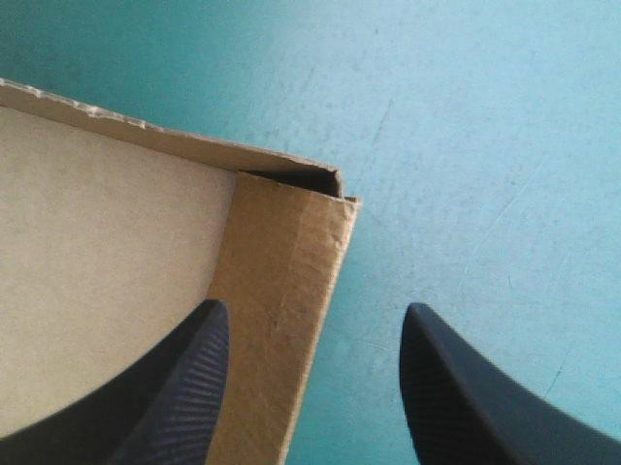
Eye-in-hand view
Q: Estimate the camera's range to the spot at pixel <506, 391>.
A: 8.0 cm
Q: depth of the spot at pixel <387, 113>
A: 26.4 cm
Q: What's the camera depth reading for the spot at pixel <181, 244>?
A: 25.4 cm
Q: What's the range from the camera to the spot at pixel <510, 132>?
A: 26.7 cm
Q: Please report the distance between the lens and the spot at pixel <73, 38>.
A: 25.8 cm
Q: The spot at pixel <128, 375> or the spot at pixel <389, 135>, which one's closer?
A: the spot at pixel <128, 375>
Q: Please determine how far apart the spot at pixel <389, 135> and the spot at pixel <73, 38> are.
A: 17.8 cm
